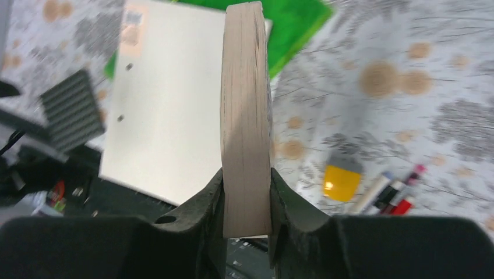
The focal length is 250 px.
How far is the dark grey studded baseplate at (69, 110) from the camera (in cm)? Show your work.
Real size ≈ 12.6 cm
Opposite edges: (61, 81), (80, 144)
Size in the image = √((80 − 61)² + (144 − 81)²) = 66 px
Depth = focal length × real size / size in the image = 250 × 12.6 / 66 = 47.7 cm
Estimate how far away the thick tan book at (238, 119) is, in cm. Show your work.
Real size ≈ 2.4 cm
Opposite edges: (221, 120), (270, 119)
Size in the image = √((270 − 221)² + (120 − 119)²) = 49 px
Depth = focal length × real size / size in the image = 250 × 2.4 / 49 = 12.2 cm
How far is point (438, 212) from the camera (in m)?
0.304
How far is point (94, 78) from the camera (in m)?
0.465
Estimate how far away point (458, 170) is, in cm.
29.6
